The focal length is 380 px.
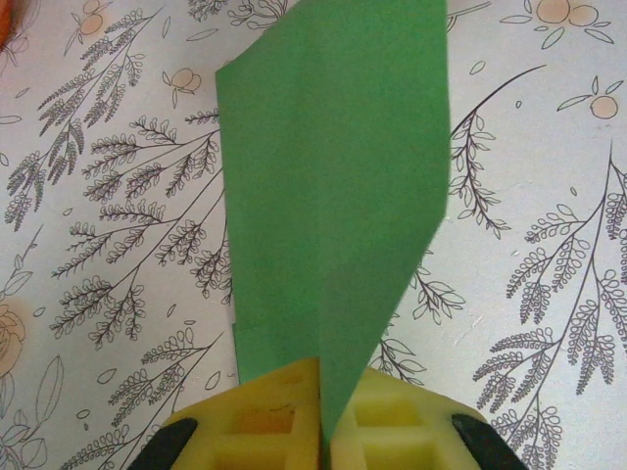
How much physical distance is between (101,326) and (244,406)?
0.08 meters

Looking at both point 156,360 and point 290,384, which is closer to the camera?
point 290,384

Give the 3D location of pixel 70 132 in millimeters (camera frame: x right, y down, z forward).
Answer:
(-102, -42, 156)

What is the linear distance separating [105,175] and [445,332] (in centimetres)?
13.5

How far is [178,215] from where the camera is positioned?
0.14m

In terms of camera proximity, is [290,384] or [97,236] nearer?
[290,384]

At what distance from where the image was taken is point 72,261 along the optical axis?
138 millimetres

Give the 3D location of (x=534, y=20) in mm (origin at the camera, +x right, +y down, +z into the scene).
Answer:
(78, -77, 135)

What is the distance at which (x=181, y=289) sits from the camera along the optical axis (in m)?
0.13

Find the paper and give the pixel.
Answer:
(333, 196)

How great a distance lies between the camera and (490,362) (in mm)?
107

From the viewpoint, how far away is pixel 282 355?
10.7 cm

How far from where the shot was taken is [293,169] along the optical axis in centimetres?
11.2

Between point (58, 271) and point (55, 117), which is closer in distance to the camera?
point (58, 271)

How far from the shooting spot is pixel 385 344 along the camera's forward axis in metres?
0.11

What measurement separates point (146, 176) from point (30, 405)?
8.6 centimetres

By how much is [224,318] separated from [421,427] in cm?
7.8

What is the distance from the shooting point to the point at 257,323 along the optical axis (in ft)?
0.38
